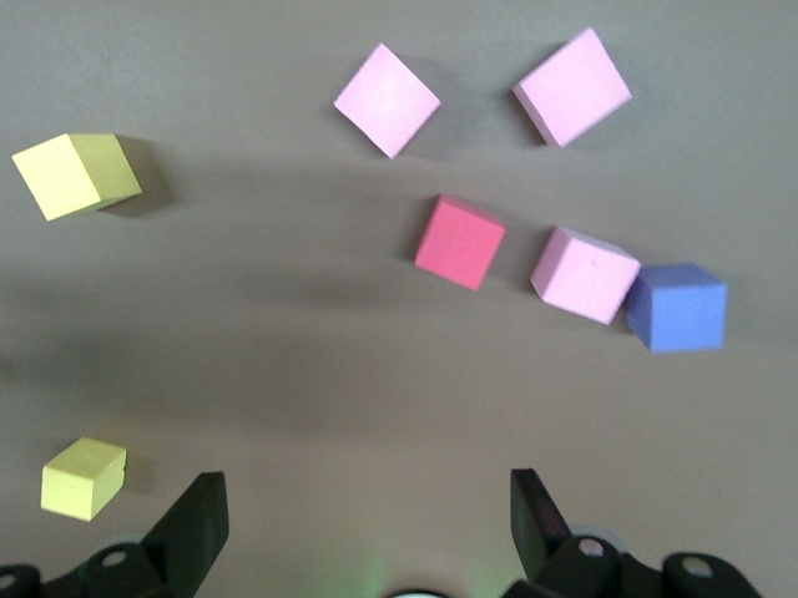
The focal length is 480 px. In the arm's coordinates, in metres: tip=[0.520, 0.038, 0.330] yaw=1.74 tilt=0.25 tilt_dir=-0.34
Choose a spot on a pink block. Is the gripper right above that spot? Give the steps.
Pink block: pixel (461, 239)
Where the gripper would land: (424, 264)
Gap right in the picture ≈ 0.031 m
Gap up in the picture ≈ 0.023 m
Picture right, in the arm's axes = (cos(yaw), sin(yaw)) = (cos(1.74), sin(1.74)) = (-0.168, 0.986)
Picture up, in the arm's axes = (-sin(yaw), cos(yaw)) = (-0.986, -0.168)
Move = gap right * picture right + gap up * picture up = 0.031 * (-0.168, 0.986) + 0.023 * (-0.986, -0.168) = (-0.028, 0.027) m
Goal = tip + move = (0.520, 0.038) + (-0.028, 0.027) = (0.492, 0.065) m
Distance to move = sqrt((-0.028)^2 + 0.027^2) = 0.039 m
Lined up (within 0.02 m)? 0.039 >= 0.02, so no
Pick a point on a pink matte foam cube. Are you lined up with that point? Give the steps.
Pink matte foam cube: pixel (577, 87)
Where the gripper would land: (424, 264)
Gap right in the picture ≈ 0.116 m
Gap up in the picture ≈ 0.143 m
Picture right, in the arm's axes = (cos(yaw), sin(yaw)) = (cos(1.74), sin(1.74)) = (-0.168, 0.986)
Picture up, in the arm's axes = (-sin(yaw), cos(yaw)) = (-0.986, -0.168)
Move = gap right * picture right + gap up * picture up = 0.116 * (-0.168, 0.986) + 0.143 * (-0.986, -0.168) = (-0.160, 0.090) m
Goal = tip + move = (0.520, 0.038) + (-0.160, 0.090) = (0.360, 0.128) m
Distance to move = sqrt((-0.160)^2 + 0.090^2) = 0.184 m
Lined up (within 0.02 m)? 0.184 >= 0.02, so no
